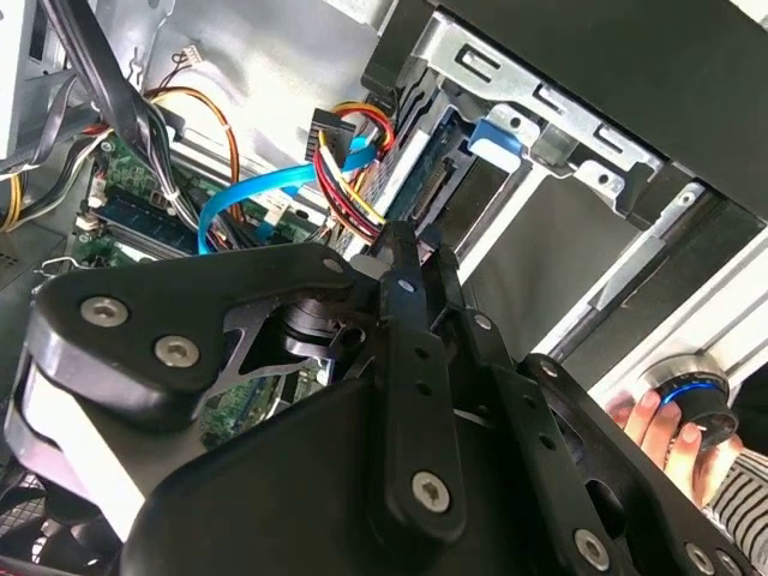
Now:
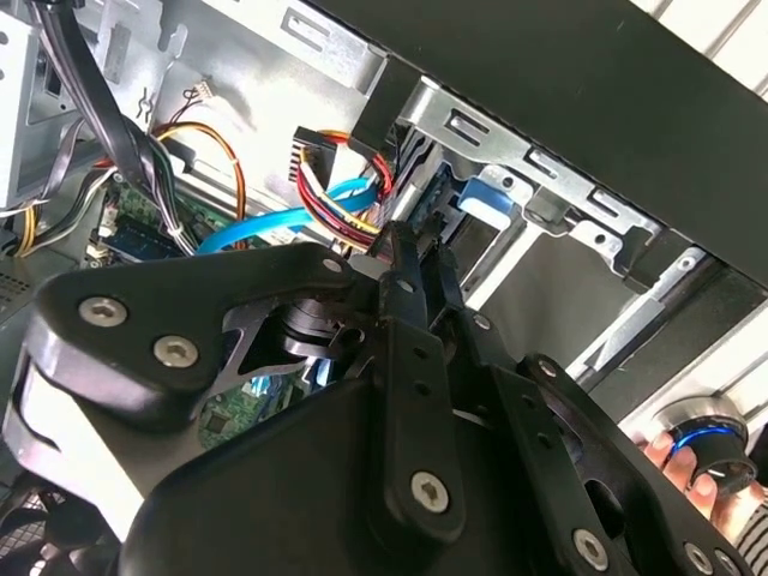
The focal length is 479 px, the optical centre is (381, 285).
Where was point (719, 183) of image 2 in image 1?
[720, 114]
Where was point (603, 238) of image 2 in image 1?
[606, 178]
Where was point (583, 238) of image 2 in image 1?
[587, 179]
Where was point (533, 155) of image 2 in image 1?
[542, 91]
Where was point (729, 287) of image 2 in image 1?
[727, 220]
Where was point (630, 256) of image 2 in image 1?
[632, 195]
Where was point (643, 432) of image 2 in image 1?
[631, 391]
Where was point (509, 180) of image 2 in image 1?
[517, 121]
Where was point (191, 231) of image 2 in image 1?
[187, 195]
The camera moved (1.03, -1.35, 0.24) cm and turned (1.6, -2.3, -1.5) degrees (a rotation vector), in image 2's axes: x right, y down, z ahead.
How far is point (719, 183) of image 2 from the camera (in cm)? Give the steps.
In image 1: (720, 114)
Lens distortion: small
Corrected for the turn = (720, 114) rotated by (-1.6, 2.3, 1.5) degrees = (751, 133)
Disparity in y = 133 − 183 = -50 px
Pixels from centre = 133 − 285 = -152 px
Depth = (focal length × move down − pixels from centre × move ahead) / disparity = (479 × (-1.35) − (-152) × 0.24) / (-50) = (-646.65 − (-36.48)) / (-50) = -610.17 / (-50) = 12.2 cm
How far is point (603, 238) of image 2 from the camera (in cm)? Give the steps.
In image 1: (606, 178)
Lens distortion: small
Corrected for the turn = (606, 178) rotated by (-1.6, 2.3, 1.5) degrees = (631, 196)
Disparity in y = 196 − 238 = -42 px
Pixels from centre = 196 − 285 = -89 px
Depth = (focal length × move down − pixels from centre × move ahead) / disparity = (479 × (-1.35) − (-89) × 0.24) / (-42) = (-646.65 − (-21.36)) / (-42) = -625.29 / (-42) = 14.9 cm
